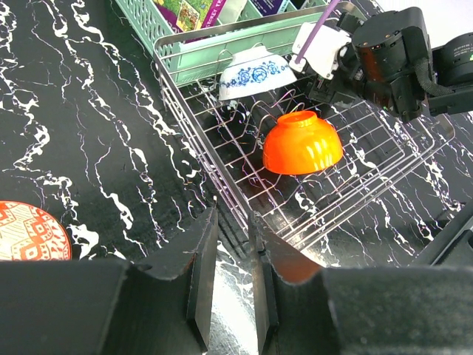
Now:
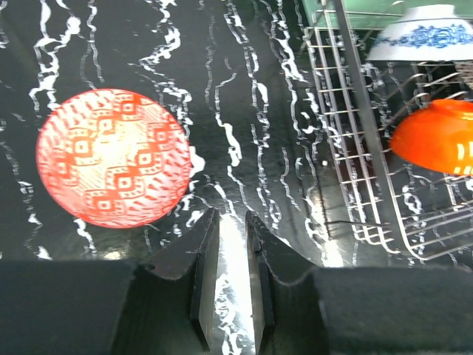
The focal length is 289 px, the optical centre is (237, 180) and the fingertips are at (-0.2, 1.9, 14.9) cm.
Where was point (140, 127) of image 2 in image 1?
[18, 226]
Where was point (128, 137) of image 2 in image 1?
[8, 240]
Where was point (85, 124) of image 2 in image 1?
out of view
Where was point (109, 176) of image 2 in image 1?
out of view
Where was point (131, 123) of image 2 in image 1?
[7, 226]
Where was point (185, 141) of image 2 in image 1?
[59, 227]
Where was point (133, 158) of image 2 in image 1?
[19, 256]
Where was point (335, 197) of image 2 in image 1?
[233, 221]
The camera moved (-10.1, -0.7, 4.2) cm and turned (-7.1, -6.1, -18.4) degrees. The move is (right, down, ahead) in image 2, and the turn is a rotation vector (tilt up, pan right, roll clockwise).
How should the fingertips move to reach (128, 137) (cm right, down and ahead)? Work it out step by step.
Same point in image 1: (8, 240)
Lens distortion: small
With the camera's turn undone = (8, 240) rotated by (7.1, 6.1, 18.4) degrees = (53, 136)
Parallax in x = 53 - 128 = -75 px
Pixels from centre = 53 - 237 = -184 px
Depth = (focal length × move right - pixels from centre × move ahead) / parallax = (289 × (-10.1) - (-184) × 4.2) / (-75) = (-2918.9 - (-772.8)) / (-75) = -2146.1 / (-75) = 28.6 cm
Right of the camera = (x - centre x) × depth / focal length = (128 - 237) × 28.6 / 289 = -10.8 cm
Down from the camera = (y - centre y) × depth / focal length = (137 - 180) × 28.6 / 289 = -4.3 cm
From the fingertips = (right, down, depth) - fingertips = (-10.8, -4.3, 28.6) - (-0.2, 1.9, 14.9) = (-10.6, -6.2, 13.7) cm
Is that point where the fingertips would close? no
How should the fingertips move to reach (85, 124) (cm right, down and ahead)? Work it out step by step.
Same point in image 1: out of view, so can't triangulate
Depth by eye ≈ 25.2 cm
Right of the camera = (x - centre x) × depth / focal length = (85 - 237) × 25.2 / 289 = -13.3 cm
Down from the camera = (y - centre y) × depth / focal length = (124 - 180) × 25.2 / 289 = -4.9 cm
From the fingertips = (right, down, depth) - fingertips = (-13.3, -4.9, 25.2) - (-0.2, 1.9, 14.9) = (-13.1, -6.8, 10.3) cm
Is that point where the fingertips would close? no
